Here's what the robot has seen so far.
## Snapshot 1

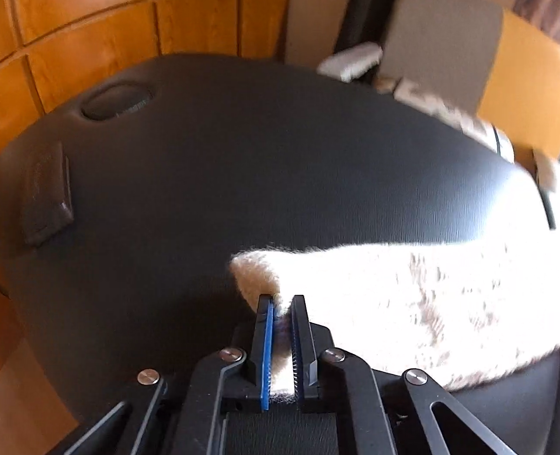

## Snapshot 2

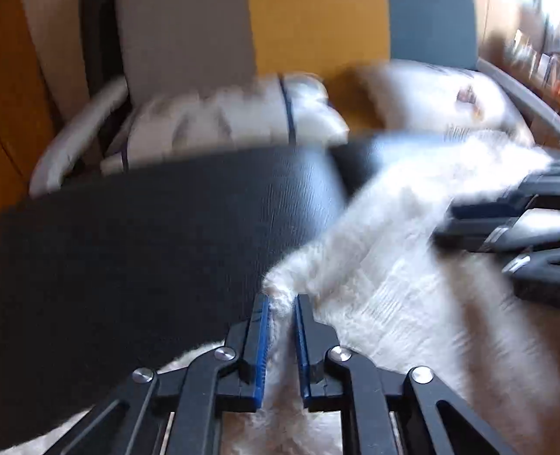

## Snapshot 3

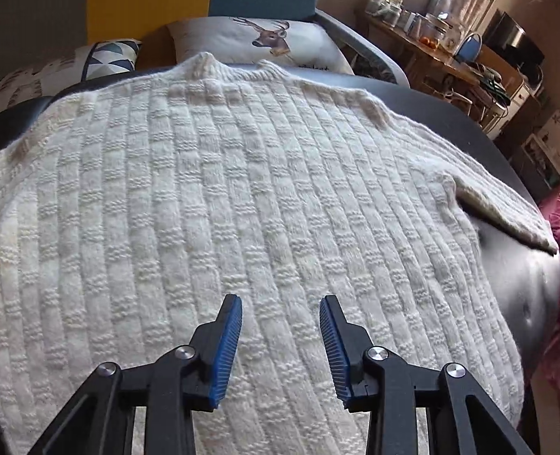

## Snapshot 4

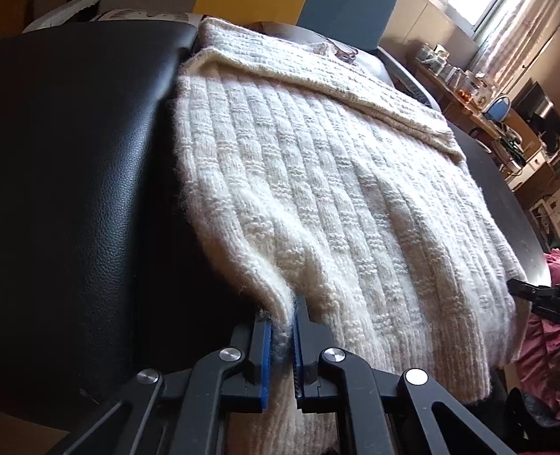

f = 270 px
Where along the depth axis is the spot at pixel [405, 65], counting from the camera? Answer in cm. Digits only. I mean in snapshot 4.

122.3

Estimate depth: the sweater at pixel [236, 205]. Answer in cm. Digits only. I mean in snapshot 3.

19.3

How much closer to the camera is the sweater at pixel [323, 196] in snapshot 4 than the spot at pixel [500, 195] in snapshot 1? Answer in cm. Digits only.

7.7

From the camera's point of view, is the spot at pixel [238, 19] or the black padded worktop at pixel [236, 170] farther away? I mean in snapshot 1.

spot at pixel [238, 19]

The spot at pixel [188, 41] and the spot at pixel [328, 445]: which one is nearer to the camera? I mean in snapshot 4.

spot at pixel [328, 445]

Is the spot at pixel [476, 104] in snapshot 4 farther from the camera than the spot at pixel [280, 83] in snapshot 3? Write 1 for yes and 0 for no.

1

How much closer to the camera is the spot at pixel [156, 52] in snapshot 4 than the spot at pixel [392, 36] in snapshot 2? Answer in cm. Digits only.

30.3

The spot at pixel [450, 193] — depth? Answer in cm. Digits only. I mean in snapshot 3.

25.3

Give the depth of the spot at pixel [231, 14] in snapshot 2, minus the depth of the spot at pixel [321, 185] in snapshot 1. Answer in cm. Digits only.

25.8

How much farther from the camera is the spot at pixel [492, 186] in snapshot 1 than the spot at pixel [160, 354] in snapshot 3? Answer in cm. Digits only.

14.7

